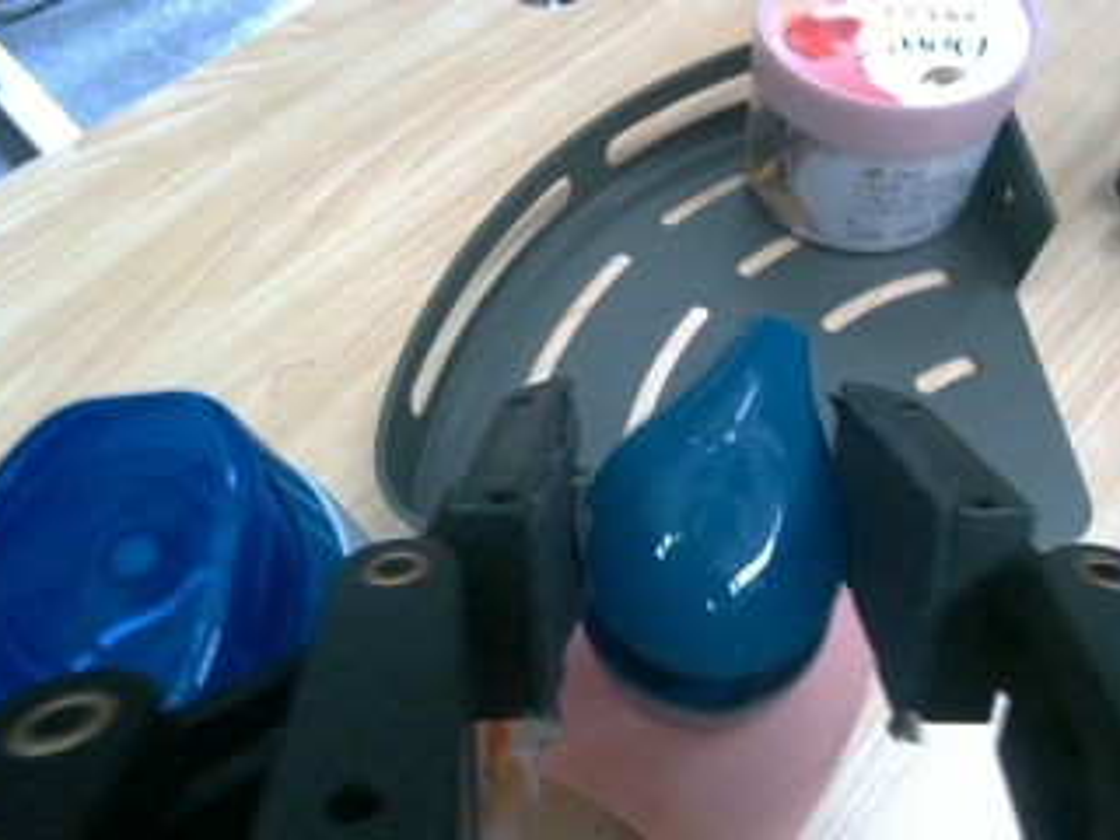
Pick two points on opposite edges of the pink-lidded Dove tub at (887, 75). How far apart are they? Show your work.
Physical size ~ 8.5 cm
Edges: (750, 126), (999, 126)
Size in the image = 999 - 750 = 249 px
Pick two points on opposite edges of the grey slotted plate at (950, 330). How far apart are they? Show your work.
Physical size ~ 21.0 cm
Edges: (441, 282), (1015, 301)
Size in the image = sqrt((1015 - 441)**2 + (301 - 282)**2) = 574 px
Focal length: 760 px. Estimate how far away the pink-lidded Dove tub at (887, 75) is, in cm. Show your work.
Distance = focal length * physical size / size in the image = 760 * 8.5 / 249 = 25.9 cm
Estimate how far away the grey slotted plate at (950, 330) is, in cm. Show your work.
Distance = focal length * physical size / size in the image = 760 * 21.0 / 574 = 27.8 cm
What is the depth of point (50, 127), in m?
1.21
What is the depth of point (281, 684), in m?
0.07
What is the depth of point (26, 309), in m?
0.30
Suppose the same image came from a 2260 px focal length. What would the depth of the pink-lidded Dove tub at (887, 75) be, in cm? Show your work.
Distance = focal length * physical size / size in the image = 2260 * 8.5 / 249 = 77.1 cm
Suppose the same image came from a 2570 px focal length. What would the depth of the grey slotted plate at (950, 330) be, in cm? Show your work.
Distance = focal length * physical size / size in the image = 2570 * 21.0 / 574 = 94.0 cm
